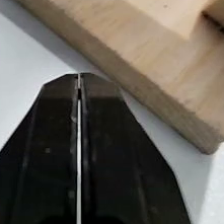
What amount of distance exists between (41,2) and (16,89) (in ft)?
0.12

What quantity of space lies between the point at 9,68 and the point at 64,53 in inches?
0.98

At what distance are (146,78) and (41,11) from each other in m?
0.06

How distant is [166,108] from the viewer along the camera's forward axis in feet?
0.38

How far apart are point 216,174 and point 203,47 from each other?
4.8 cm

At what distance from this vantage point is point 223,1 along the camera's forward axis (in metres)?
0.10

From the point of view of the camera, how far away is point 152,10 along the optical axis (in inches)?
4.39

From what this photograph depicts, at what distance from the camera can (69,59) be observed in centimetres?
13.3

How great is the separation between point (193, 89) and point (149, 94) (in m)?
0.02

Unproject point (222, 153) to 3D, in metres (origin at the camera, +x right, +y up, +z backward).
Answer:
(0.042, -0.015, -0.126)

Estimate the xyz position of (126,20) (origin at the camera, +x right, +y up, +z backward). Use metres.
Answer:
(0.005, 0.033, -0.109)

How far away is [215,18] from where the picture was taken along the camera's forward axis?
110mm

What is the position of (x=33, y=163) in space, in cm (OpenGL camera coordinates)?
(-1.6, -1.0, -6.1)

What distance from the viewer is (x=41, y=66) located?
130 mm

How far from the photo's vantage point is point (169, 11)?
0.369ft

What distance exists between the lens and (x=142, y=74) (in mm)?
109

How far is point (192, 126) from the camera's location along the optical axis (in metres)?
0.11
